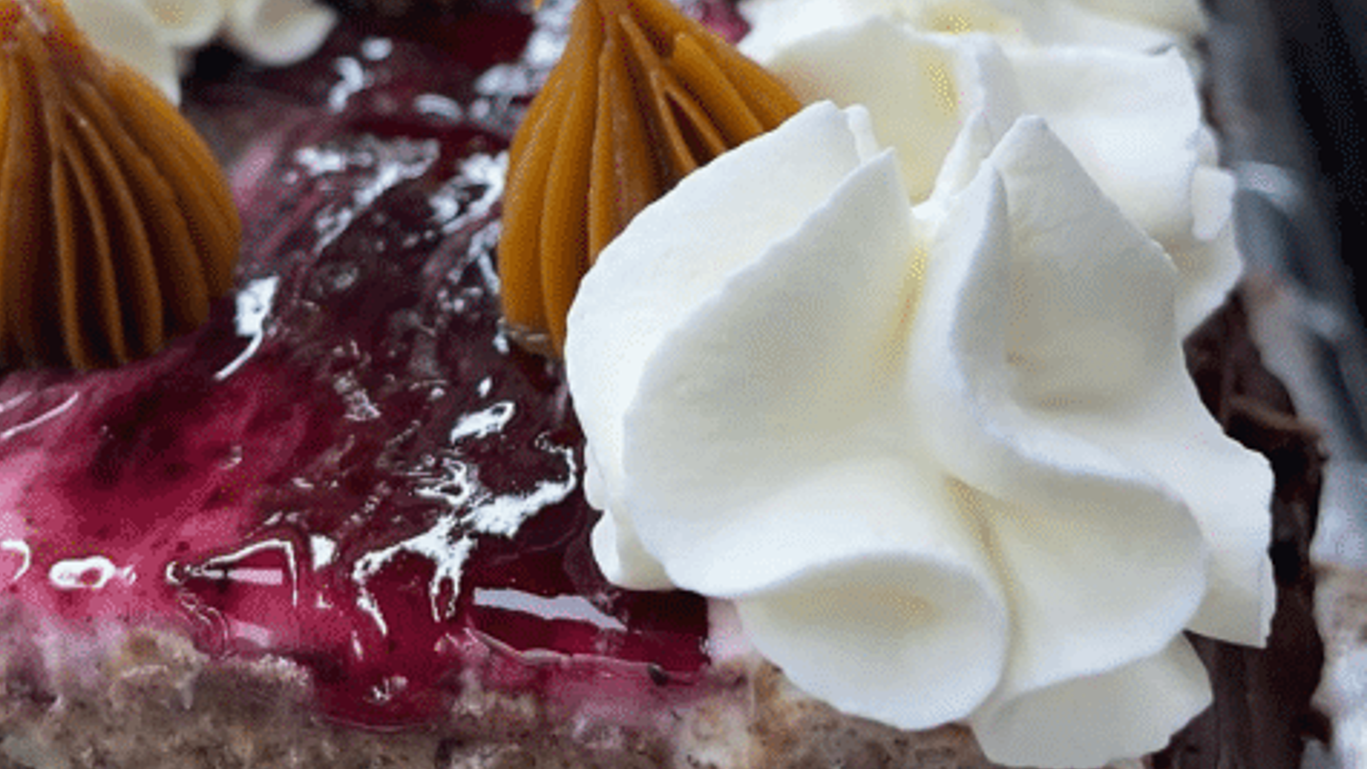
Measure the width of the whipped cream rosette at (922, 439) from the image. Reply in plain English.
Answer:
I'd say 4.7 cm.
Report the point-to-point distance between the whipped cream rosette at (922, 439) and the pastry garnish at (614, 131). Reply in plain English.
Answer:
Around 2.9 cm, point to point.
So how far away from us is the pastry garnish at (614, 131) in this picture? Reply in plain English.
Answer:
It's 19.3 cm away.
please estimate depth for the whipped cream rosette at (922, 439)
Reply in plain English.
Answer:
I'd estimate 18.2 cm.
